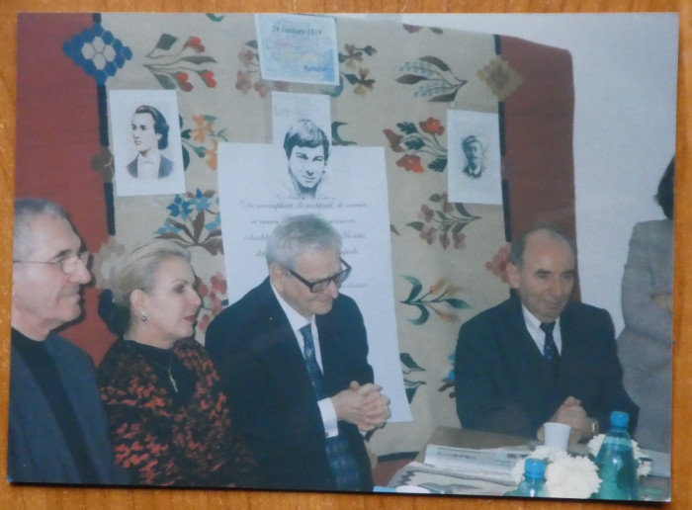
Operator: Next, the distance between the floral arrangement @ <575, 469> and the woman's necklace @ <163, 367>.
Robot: 100cm
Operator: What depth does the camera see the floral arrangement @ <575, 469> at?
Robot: 274cm
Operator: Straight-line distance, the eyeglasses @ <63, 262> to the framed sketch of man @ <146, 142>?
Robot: 34cm
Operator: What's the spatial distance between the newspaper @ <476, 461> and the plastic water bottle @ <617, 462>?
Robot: 33cm
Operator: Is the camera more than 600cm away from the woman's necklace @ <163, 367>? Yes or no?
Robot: no
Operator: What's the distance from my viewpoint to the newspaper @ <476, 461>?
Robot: 276cm
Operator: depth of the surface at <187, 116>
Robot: 276cm
